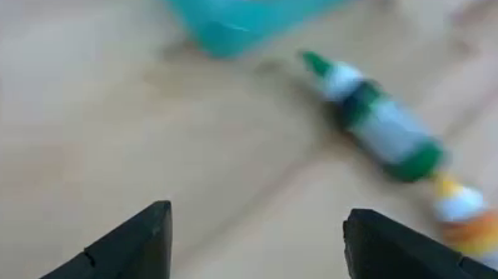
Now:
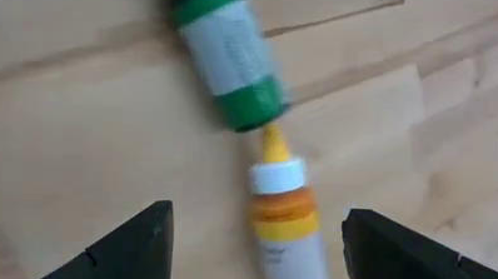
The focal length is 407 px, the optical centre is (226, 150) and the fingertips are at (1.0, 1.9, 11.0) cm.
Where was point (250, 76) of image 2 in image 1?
[411, 142]
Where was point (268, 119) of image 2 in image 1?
[430, 166]
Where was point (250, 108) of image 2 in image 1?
[415, 162]
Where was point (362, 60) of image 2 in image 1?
[469, 104]
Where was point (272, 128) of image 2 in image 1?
[437, 173]
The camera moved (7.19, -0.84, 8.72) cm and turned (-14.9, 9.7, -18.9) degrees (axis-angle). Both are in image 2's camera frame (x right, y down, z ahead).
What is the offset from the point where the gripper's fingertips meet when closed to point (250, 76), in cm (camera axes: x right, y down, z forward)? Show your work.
Match in image 1: (411, 142)
Lens distortion: small
Without the rotation = (411, 142) rotated by (14.9, -9.7, 18.9) degrees = (347, 87)
Parallax in x = 347 - 250 = 97 px
Pixels from centre = 347 - 226 = 121 px
Depth = (focal length * move right - pixels from centre * move ahead) / parallax = (407 * 7.19 - 121 * 8.72) / 97 = (2926.33 - 1055.12) / 97 = 1871.21 / 97 = 19.3 cm
Right of the camera = (x - centre x) * depth / focal length = (250 - 226) * 19.3 / 407 = 1.1 cm
Down from the camera = (y - centre y) * depth / focal length = (76 - 150) * 19.3 / 407 = -3.5 cm
From the fingertips = (right, down, depth) - fingertips = (1.1, -3.5, 19.3) - (1.0, 1.9, 11.0) = (0.1, -5.4, 8.3) cm
Between the fingers? no
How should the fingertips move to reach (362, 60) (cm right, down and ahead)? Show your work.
Match in image 1: (469, 104)
Lens distortion: small
Without the rotation = (469, 104) rotated by (14.9, -9.7, 18.9) degrees = (410, 71)
Parallax in x = 410 - 362 = 48 px
Pixels from centre = 410 - 226 = 184 px
Depth = (focal length * move right - pixels from centre * move ahead) / parallax = (407 * 7.19 - 184 * 8.72) / 48 = (2926.33 - 1604.48) / 48 = 1321.85 / 48 = 27.5 cm
Right of the camera = (x - centre x) * depth / focal length = (362 - 226) * 27.5 / 407 = 9.2 cm
Down from the camera = (y - centre y) * depth / focal length = (60 - 150) * 27.5 / 407 = -6.1 cm
From the fingertips = (right, down, depth) - fingertips = (9.2, -6.1, 27.5) - (1.0, 1.9, 11.0) = (8.2, -8.0, 16.5) cm
Between the fingers? no
